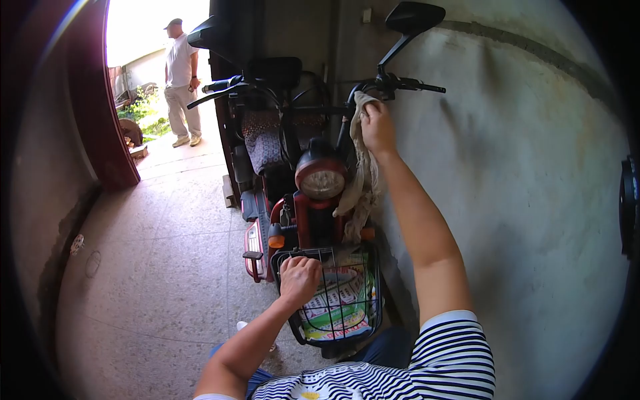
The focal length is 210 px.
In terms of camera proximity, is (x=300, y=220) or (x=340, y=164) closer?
(x=340, y=164)

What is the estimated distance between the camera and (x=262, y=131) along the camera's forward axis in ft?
3.211

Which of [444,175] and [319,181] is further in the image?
[444,175]

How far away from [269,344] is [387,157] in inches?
16.13

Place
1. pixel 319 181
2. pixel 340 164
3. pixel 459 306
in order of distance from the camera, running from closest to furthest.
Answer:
pixel 459 306
pixel 340 164
pixel 319 181

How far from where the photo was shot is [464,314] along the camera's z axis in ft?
0.576

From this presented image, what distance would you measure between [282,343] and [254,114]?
127.9 centimetres

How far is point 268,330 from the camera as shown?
314 millimetres

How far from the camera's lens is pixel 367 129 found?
0.351 metres

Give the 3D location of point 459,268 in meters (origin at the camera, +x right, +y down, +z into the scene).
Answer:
(0.196, 0.087, 0.236)

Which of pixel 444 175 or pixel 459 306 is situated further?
pixel 444 175

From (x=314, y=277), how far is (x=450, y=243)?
0.885 ft

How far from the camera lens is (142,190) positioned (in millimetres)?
1468

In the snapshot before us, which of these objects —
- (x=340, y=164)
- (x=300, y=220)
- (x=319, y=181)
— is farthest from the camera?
(x=300, y=220)

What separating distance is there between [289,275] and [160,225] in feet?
4.777

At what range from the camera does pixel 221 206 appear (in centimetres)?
139.9

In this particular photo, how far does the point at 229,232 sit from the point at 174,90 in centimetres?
193.1

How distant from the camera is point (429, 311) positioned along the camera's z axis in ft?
0.736

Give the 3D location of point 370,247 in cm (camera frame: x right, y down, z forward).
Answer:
(13.2, 11.1, 54.2)

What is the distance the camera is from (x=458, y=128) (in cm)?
43.5

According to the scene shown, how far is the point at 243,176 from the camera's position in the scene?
1235mm

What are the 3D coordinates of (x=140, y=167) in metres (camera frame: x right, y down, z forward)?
(-2.310, -0.499, 1.782)

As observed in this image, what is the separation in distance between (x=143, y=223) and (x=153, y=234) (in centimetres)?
22.6
